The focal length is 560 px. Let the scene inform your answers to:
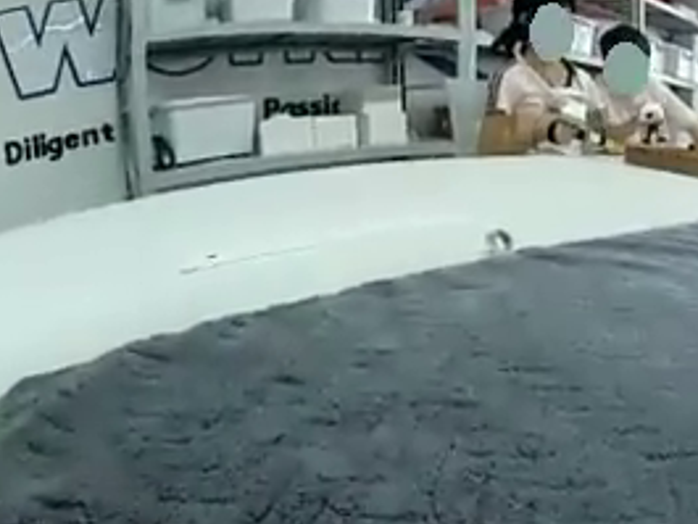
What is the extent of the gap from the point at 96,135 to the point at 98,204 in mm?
324

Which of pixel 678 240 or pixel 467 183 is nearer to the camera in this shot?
pixel 678 240

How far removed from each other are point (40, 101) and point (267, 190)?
2022mm

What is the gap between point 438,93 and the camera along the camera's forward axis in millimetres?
3065

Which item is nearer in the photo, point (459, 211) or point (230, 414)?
point (230, 414)

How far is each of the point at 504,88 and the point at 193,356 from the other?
1593mm

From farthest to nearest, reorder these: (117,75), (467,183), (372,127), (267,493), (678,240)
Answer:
1. (372,127)
2. (117,75)
3. (467,183)
4. (678,240)
5. (267,493)

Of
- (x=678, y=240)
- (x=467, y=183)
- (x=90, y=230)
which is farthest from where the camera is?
(x=467, y=183)

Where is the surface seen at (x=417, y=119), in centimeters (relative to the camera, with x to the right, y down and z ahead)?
(36.1, -80.2, 303.2)

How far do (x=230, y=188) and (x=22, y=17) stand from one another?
2.06 metres

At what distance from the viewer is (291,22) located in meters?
2.11

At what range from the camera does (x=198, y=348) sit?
25.8 cm

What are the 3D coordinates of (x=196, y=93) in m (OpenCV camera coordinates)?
(-0.755, -0.851, 2.603)

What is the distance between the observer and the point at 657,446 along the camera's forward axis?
0.16 m

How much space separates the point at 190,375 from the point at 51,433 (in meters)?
0.07

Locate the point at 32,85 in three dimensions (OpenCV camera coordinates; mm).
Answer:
(-1449, -878, 2185)

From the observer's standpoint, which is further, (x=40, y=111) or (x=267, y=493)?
(x=40, y=111)

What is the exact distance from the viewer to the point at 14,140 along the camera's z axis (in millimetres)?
2191

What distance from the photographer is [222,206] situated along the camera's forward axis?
726 millimetres

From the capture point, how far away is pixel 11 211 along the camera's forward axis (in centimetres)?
223.9

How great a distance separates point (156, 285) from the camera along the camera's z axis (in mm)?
393

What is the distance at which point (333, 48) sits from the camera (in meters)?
2.91

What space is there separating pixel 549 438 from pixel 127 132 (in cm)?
257.1
